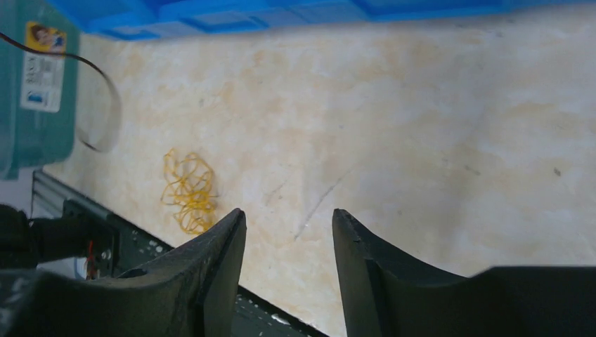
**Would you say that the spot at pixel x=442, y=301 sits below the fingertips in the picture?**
Yes.

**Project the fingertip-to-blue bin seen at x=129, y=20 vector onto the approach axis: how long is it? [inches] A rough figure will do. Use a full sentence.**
The along-axis distance from the fingertips to the blue bin seen at x=129, y=20 works out to 8 inches.

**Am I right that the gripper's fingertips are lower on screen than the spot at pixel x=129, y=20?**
Yes.

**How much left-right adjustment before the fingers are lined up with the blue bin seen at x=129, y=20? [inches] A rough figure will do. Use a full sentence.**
The lateral offset of the blue bin seen at x=129, y=20 from the gripper fingertips is 6 inches to the left.

